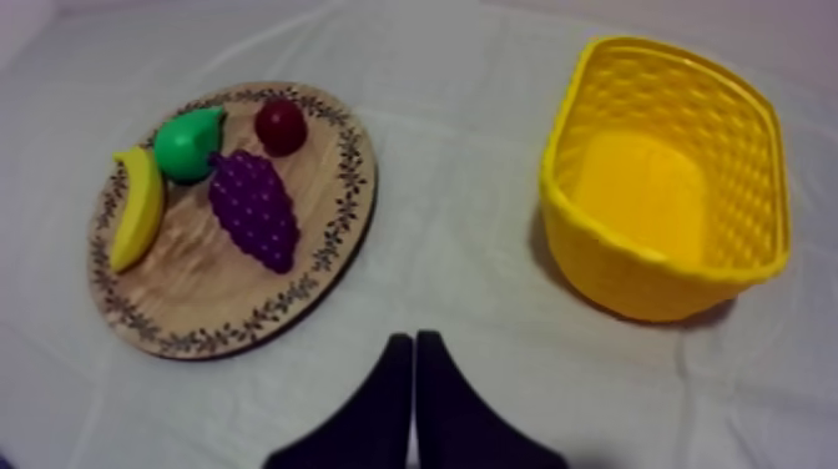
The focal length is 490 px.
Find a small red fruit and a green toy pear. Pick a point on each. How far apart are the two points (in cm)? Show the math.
Small red fruit: at (281, 127), depth ≈ 42.4 cm
Green toy pear: at (187, 139), depth ≈ 41.4 cm
Gap in the image plane ≈ 9.4 cm
Depth gap = 42.4 - 41.4 = 1.0 cm
Total distance = √(gap in the image plane² + depth gap²) = √(9.4² + 1.0²) = 9.5 cm
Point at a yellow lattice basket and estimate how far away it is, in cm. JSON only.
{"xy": [665, 202], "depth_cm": 40.7}
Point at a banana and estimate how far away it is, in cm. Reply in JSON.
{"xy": [144, 206], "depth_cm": 39.4}
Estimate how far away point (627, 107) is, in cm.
42.2
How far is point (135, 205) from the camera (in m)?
0.39
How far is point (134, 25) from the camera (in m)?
0.63
